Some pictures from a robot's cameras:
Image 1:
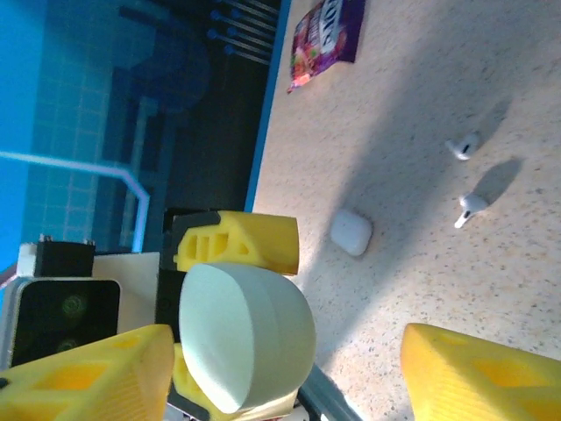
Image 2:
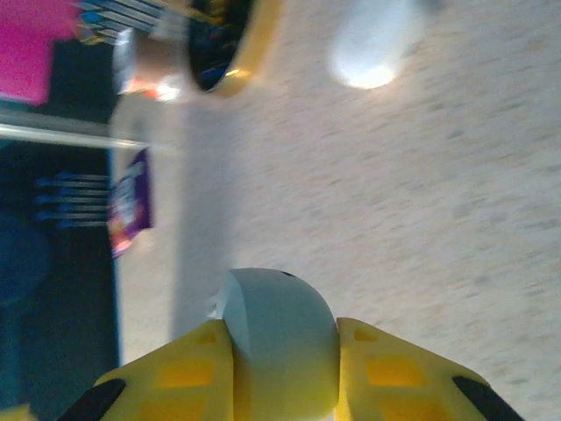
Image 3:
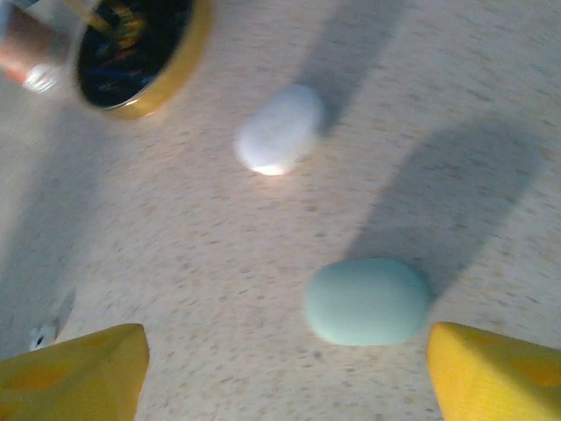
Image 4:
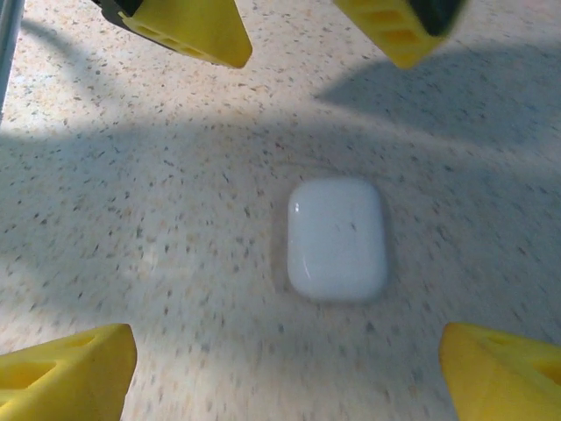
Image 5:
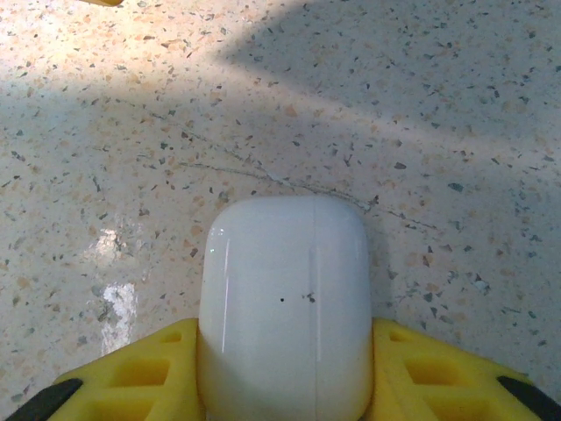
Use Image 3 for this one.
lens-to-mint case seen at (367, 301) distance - 16.0 cm
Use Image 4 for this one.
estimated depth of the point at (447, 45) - 22.4 cm
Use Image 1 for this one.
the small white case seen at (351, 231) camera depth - 39.3 cm
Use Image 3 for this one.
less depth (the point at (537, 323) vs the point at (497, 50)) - The point at (537, 323)
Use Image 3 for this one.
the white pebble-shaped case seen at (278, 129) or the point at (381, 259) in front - The point at (381, 259)
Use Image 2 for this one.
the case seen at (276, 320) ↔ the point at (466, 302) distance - 11.6 cm
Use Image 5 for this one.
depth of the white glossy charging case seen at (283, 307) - 8.0 cm
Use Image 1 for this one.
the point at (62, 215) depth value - 63.5 cm
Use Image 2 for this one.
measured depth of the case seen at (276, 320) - 7.8 cm
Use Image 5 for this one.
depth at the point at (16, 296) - 10.8 cm
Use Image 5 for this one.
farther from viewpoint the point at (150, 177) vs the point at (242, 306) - The point at (150, 177)
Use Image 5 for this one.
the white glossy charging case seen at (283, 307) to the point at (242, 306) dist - 1.0 cm
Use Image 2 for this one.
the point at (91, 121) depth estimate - 78.1 cm
